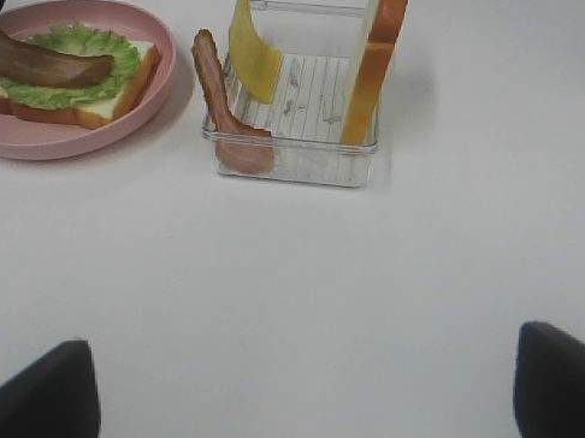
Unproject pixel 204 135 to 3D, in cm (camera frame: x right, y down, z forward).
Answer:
(-6.6, -6.2, 44.9)

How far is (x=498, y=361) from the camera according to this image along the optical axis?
384 millimetres

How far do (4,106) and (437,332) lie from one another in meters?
0.397

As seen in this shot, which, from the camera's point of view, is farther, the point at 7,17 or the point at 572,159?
the point at 7,17

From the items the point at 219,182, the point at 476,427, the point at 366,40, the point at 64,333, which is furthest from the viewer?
the point at 219,182

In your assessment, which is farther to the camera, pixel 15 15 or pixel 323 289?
pixel 15 15

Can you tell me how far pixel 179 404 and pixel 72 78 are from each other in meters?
0.296

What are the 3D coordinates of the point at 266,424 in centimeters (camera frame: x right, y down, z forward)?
(-1.5, 12.1, 35.8)

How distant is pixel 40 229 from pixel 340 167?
22.8 cm

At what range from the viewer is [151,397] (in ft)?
1.208

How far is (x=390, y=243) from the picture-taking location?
1.454 feet

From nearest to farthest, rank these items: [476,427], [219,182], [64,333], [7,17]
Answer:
[476,427] < [64,333] < [219,182] < [7,17]

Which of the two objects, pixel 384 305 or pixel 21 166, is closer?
pixel 384 305

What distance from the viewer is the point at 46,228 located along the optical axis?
17.73 inches

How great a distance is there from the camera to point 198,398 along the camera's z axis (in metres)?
0.368

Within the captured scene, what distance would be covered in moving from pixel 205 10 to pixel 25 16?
0.570 feet

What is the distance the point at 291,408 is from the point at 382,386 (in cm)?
5.7

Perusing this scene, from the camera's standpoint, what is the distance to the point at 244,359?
384 millimetres

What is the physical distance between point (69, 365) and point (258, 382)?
0.917ft

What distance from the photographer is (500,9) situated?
64.1 centimetres

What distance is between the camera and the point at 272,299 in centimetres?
41.3

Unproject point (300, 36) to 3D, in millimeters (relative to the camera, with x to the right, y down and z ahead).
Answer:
(8, -175, 579)

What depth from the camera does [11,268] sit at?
42.7 cm
